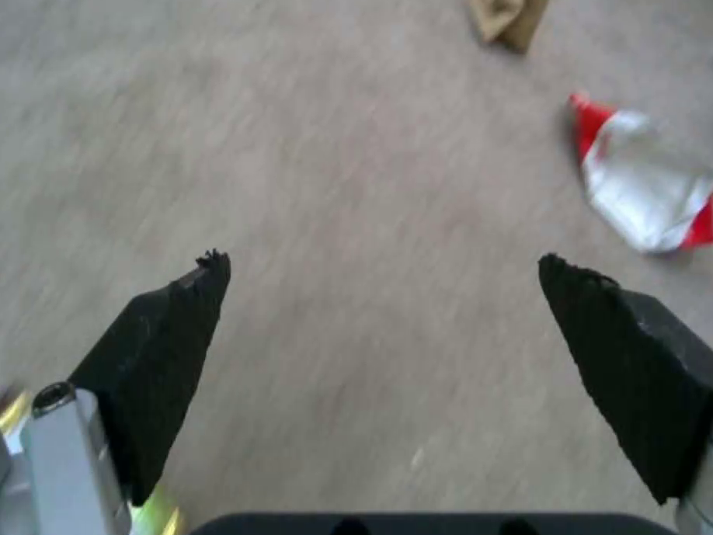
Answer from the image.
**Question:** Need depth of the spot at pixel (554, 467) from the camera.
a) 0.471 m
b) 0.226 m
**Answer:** b) 0.226 m

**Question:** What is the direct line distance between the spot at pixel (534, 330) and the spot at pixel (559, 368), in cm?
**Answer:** 2.4 cm

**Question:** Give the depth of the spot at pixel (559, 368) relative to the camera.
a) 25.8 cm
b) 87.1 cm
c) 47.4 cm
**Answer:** a) 25.8 cm

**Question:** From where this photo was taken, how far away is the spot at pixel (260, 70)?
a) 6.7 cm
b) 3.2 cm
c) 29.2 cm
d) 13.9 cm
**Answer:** c) 29.2 cm

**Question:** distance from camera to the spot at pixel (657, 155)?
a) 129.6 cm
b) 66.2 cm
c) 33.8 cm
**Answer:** c) 33.8 cm

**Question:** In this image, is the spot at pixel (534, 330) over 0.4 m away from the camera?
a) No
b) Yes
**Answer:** a) No

